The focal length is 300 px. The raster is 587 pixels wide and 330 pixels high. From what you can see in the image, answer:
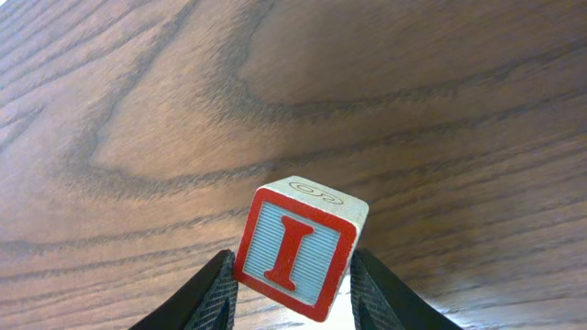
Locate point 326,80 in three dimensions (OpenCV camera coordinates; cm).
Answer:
(1.2, -2.9, 10.4)

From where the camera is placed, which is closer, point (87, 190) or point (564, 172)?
point (564, 172)

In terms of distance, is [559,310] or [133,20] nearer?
[559,310]

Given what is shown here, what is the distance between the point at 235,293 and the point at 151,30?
11.3 cm

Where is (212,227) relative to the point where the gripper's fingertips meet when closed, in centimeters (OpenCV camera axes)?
(-3.2, -0.8, 2.9)

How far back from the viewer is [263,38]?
0.111m

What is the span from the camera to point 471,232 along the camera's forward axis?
92 mm

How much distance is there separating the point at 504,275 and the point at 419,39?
0.077 meters

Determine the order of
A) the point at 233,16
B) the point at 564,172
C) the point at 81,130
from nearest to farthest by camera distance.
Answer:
1. the point at 564,172
2. the point at 233,16
3. the point at 81,130

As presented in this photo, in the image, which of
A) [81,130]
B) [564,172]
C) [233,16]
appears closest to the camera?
[564,172]

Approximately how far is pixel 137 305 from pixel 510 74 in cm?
17.5

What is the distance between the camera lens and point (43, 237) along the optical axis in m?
0.161

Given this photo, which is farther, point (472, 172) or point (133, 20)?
point (133, 20)

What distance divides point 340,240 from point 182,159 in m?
0.079

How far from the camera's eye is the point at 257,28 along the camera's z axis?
0.366ft

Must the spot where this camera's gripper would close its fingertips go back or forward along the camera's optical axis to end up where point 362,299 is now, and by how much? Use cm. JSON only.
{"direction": "back", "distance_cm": 1.9}

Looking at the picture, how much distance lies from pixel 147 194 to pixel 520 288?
0.144 metres

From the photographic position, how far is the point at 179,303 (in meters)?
0.064

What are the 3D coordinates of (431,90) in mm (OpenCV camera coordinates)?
(44, -23, 93)

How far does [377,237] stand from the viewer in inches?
4.01

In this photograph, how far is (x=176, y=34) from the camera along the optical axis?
124mm

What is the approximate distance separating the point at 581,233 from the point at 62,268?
0.219 metres

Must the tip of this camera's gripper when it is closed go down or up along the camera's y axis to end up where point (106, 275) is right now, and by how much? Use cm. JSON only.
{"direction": "down", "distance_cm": 2.1}

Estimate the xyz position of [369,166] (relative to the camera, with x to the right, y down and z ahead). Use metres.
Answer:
(0.027, 0.001, 0.101)

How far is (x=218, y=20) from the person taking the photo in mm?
117

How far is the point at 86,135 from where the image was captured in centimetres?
14.5

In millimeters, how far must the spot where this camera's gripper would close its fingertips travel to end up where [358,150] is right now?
46
